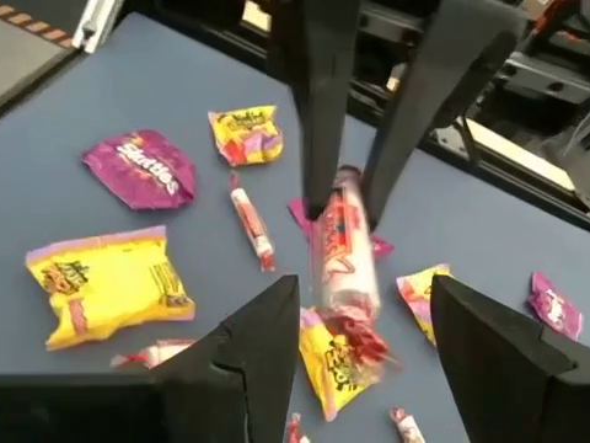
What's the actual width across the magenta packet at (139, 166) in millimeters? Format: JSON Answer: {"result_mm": 79}
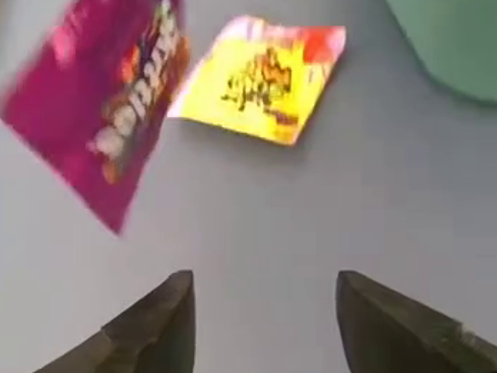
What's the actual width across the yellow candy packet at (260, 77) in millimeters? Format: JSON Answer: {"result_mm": 75}
